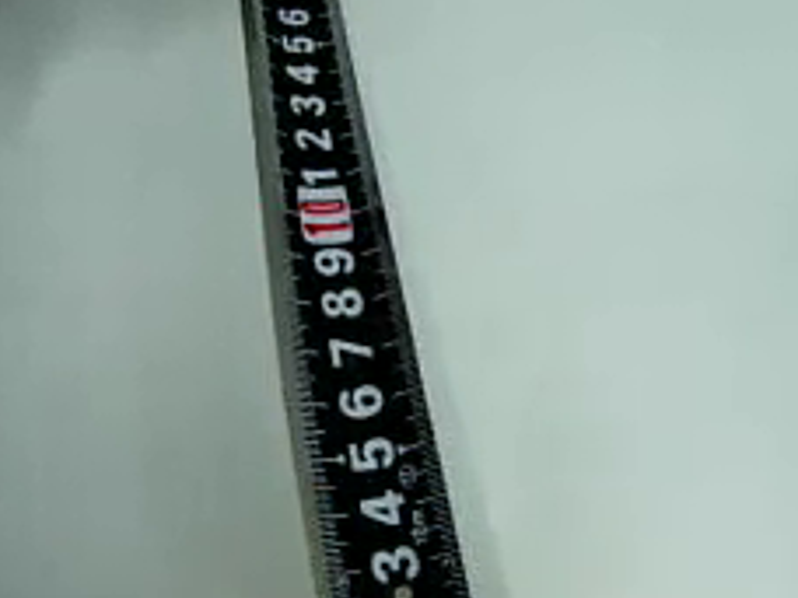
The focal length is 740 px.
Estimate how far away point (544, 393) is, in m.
0.145
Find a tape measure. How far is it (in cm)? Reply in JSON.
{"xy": [379, 522], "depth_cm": 11.6}
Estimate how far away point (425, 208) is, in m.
0.160
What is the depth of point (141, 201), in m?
0.165
